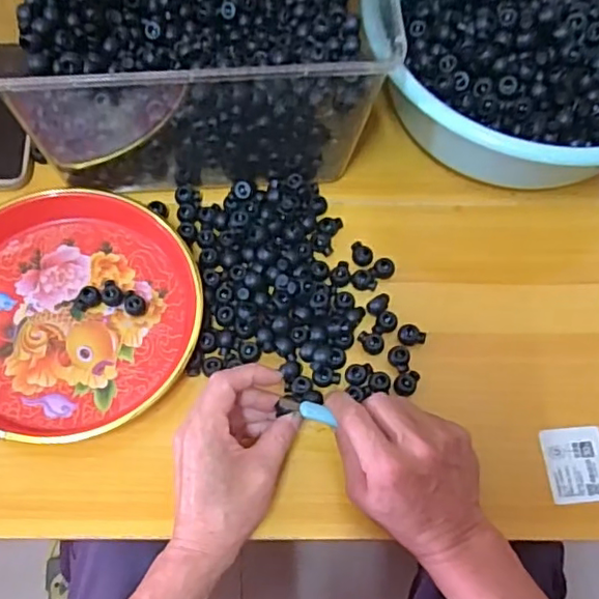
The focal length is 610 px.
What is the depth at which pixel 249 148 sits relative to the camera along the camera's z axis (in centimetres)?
52.2

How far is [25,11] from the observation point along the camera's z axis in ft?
1.628

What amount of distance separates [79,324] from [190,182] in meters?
0.159

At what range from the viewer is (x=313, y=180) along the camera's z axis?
564 mm

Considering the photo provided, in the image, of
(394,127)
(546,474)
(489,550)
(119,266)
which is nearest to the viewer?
(489,550)

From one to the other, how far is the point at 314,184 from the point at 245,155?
0.070 meters

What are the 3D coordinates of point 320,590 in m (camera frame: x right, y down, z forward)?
(0.031, 0.420, 0.819)

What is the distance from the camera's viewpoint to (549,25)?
0.523 meters

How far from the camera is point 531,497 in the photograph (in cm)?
45.7

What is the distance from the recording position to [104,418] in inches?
18.09

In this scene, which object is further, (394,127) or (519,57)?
(394,127)

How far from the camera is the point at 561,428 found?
1.583ft

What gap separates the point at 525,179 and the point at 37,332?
432 mm

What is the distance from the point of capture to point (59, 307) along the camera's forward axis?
49.8 centimetres

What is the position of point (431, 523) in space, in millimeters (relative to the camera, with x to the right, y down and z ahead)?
(90, 153, 398)

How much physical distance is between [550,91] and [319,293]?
0.775ft

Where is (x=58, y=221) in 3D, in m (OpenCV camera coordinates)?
(-0.210, -0.064, 0.531)

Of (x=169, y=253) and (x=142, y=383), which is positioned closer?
(x=142, y=383)

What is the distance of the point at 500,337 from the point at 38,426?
1.229ft

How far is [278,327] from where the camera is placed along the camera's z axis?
488 millimetres

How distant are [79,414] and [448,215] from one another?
1.185 ft

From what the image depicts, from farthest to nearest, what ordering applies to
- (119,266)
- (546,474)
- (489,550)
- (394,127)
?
(394,127) > (119,266) > (546,474) > (489,550)

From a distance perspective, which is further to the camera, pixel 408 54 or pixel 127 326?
pixel 408 54
